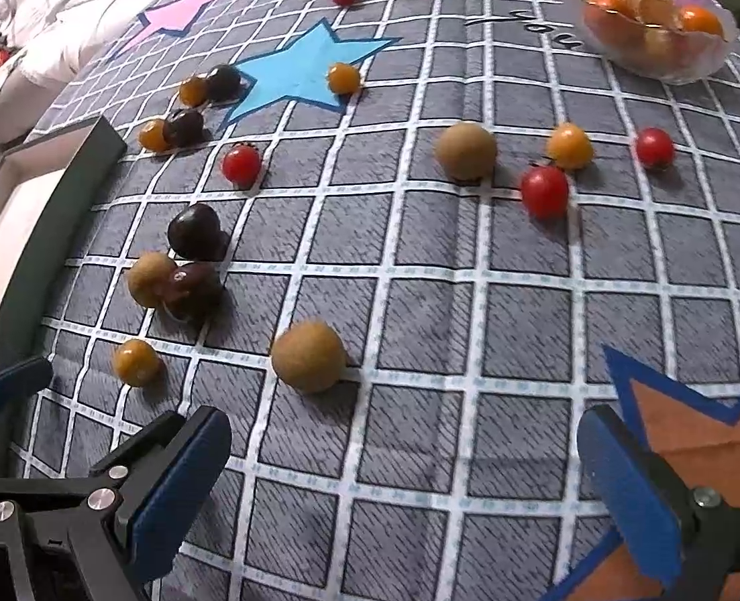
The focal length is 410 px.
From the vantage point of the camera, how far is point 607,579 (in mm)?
100

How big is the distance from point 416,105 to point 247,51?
0.176 metres

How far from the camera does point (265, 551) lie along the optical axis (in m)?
0.131

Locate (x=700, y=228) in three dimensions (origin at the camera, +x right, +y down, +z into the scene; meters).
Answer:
(0.152, -0.033, 0.145)

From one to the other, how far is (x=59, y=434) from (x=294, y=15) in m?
0.362

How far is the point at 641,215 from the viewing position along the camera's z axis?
15.4 centimetres

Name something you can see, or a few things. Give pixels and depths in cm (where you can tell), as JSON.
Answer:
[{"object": "glass bowl", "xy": [657, 59]}, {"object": "blue star", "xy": [305, 66], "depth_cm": 25.1}, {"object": "tan fruit", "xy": [306, 356], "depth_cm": 13.8}]

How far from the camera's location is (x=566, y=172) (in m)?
0.171

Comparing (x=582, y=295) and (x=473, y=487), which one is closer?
(x=473, y=487)

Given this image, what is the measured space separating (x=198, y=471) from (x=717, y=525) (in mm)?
120

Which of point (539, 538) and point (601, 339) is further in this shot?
point (601, 339)

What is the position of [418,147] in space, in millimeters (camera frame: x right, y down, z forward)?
(23, -75, 192)

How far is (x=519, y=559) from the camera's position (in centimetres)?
11.2

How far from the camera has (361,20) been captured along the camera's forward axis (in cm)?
26.8

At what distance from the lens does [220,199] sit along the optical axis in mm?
210

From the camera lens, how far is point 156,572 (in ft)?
0.213

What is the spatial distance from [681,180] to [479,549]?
19.1 centimetres

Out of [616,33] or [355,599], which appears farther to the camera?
[616,33]
